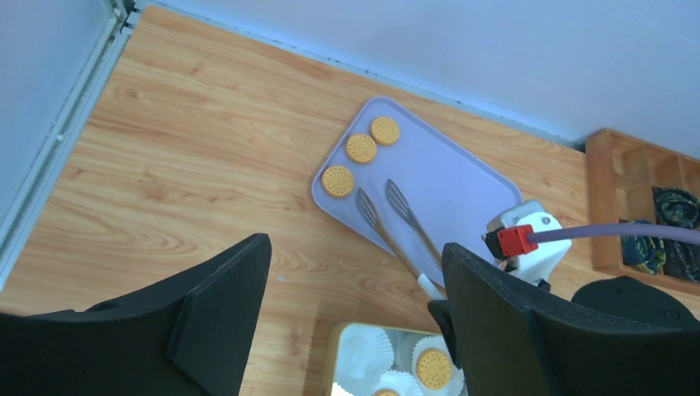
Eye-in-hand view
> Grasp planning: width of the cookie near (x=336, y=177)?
5 cm
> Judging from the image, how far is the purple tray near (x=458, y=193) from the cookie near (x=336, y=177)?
20 cm
